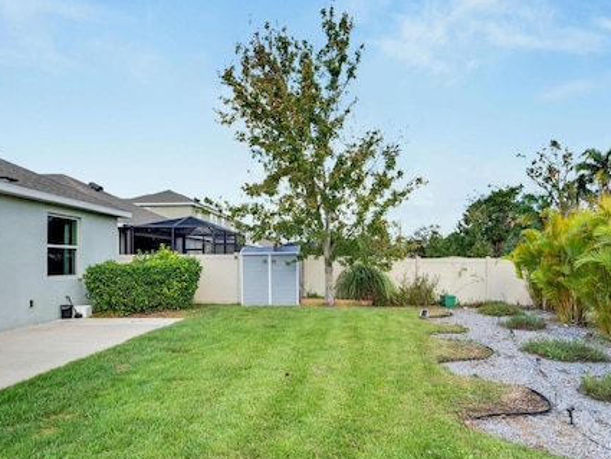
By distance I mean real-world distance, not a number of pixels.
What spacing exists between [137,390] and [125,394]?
14 cm

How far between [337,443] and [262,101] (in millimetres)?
9638

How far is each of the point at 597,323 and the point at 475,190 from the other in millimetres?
15225

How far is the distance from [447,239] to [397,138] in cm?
946

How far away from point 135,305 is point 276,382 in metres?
6.99

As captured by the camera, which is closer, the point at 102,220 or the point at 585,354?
the point at 585,354

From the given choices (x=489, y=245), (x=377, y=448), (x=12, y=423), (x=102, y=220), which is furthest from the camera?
(x=489, y=245)

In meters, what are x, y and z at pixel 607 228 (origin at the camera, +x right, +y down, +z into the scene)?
(3.67, -0.02, 4.97)

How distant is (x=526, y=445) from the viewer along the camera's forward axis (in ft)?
8.75

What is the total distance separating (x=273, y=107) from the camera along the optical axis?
430 inches

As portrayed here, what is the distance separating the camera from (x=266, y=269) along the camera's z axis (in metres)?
12.2

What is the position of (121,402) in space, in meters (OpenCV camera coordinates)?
(-1.56, 1.48, 3.71)

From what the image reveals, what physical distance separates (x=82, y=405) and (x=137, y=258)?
797 centimetres

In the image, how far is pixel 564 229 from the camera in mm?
7696

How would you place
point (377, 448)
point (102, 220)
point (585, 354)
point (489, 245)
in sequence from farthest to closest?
point (489, 245) > point (102, 220) > point (585, 354) > point (377, 448)

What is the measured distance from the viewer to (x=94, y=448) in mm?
2795

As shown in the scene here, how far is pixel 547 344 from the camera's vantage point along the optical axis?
5515mm

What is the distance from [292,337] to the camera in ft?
21.6

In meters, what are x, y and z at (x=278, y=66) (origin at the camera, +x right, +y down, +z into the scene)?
(-0.65, -4.08, 11.24)

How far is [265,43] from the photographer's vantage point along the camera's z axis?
1130 centimetres

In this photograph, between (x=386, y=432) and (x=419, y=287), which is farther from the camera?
(x=419, y=287)

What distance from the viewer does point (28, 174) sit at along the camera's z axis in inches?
385
